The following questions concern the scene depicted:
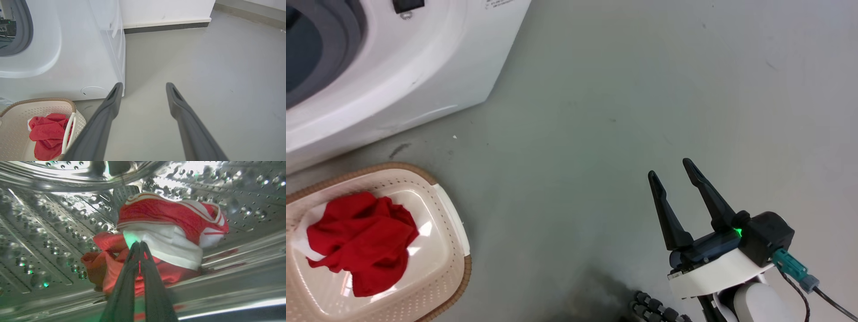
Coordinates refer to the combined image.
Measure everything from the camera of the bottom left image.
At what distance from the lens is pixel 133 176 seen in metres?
0.302

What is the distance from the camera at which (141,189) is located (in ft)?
0.977

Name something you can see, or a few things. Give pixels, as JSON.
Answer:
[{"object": "white panel", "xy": [171, 245]}]

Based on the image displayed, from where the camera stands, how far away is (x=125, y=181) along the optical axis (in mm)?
301

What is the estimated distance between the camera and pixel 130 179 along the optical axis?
0.302 meters

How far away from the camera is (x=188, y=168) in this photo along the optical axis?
0.867 feet
